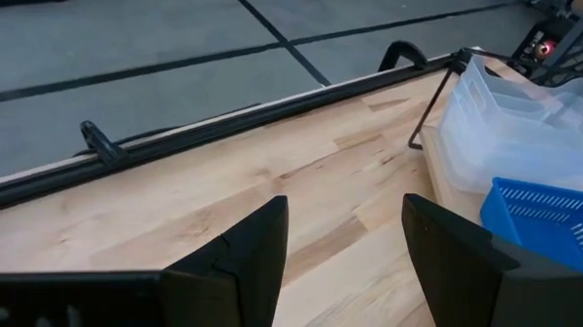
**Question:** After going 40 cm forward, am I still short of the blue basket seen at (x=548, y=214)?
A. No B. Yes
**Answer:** A

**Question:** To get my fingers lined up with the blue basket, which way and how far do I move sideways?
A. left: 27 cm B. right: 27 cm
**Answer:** B

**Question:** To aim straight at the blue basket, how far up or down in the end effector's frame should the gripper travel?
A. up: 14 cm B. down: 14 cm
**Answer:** B

